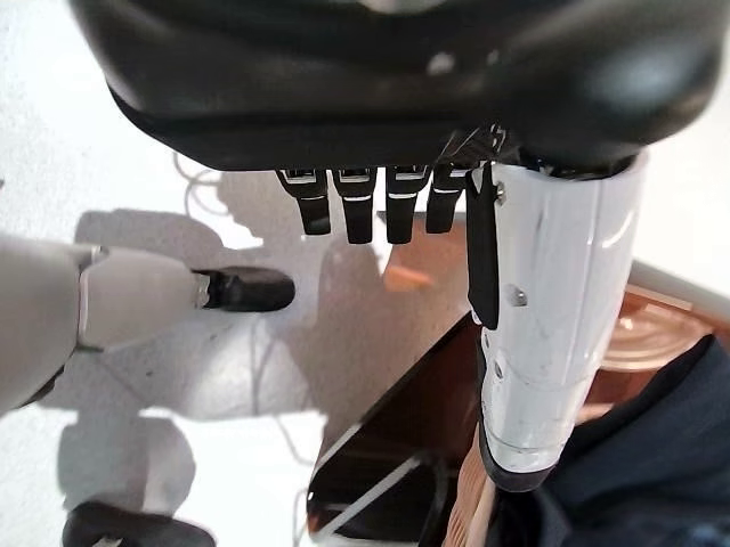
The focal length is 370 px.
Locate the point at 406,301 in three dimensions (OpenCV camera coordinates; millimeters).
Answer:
(48, 50, 556)

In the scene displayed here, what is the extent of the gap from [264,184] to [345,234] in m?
0.129

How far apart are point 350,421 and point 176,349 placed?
25.5cm

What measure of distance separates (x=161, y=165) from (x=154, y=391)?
28.4 centimetres

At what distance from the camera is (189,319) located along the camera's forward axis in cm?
47.2

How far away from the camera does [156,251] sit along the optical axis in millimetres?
465

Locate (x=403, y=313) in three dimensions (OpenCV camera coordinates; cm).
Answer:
(4.3, 6.9, 55.5)

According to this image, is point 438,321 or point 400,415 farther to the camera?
point 438,321

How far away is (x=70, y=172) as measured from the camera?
1.450 ft

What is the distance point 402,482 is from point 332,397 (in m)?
0.247

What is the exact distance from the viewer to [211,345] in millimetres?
480

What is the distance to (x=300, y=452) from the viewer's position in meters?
0.510

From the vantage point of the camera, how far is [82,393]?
44.1cm

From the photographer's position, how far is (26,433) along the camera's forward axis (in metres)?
0.427

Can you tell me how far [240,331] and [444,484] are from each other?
339 millimetres

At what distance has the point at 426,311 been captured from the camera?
0.565m

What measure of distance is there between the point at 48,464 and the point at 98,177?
34.6 centimetres

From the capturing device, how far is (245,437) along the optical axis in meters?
0.491

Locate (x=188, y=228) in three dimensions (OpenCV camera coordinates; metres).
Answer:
(-0.239, -0.051, 0.474)

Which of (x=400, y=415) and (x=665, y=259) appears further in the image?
(x=665, y=259)
